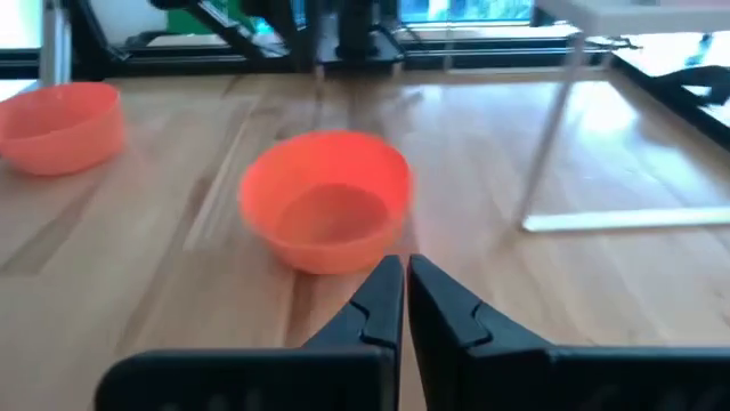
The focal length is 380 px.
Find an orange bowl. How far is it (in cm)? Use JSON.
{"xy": [325, 188], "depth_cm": 31.3}
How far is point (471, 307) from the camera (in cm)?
7.4
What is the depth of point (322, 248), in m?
0.227
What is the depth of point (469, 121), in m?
0.414
